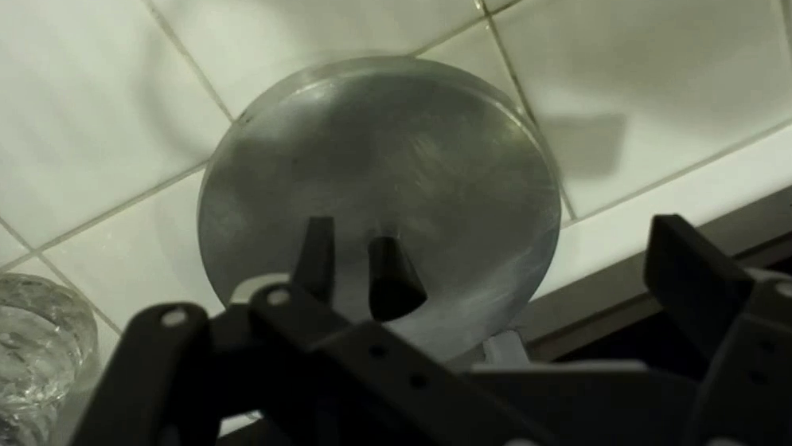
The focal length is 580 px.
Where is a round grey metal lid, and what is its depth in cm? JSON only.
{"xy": [383, 142], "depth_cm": 22.0}
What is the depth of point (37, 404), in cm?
23.6
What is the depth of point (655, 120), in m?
0.25
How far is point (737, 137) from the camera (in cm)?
26.1
